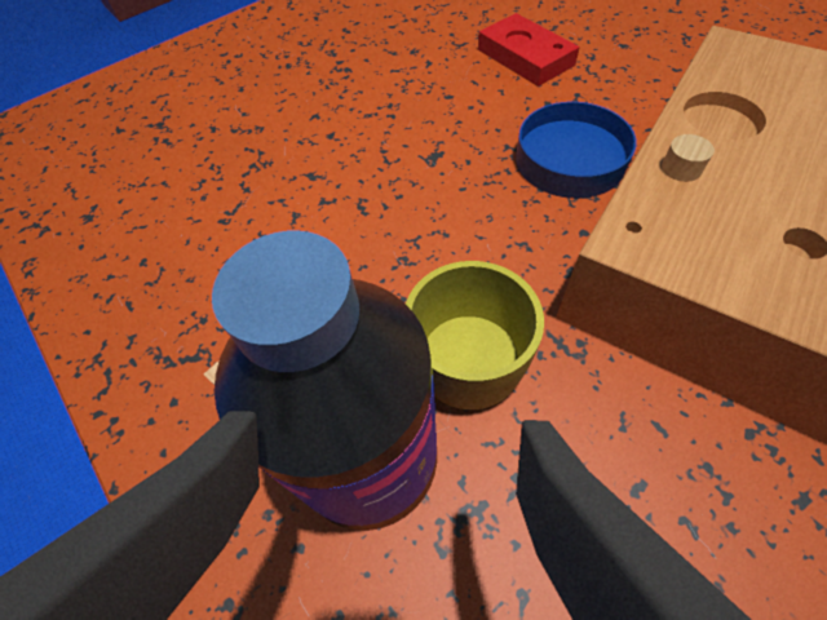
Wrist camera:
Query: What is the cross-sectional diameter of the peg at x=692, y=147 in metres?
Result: 0.018 meters
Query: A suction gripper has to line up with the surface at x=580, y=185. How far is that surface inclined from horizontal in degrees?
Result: 89 degrees
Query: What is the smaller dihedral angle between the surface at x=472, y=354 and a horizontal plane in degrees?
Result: 0 degrees
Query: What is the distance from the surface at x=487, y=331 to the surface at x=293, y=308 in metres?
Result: 0.157 meters
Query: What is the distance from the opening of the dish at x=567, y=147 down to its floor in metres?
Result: 0.013 meters
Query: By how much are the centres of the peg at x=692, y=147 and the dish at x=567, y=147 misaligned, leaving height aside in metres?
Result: 0.075 meters
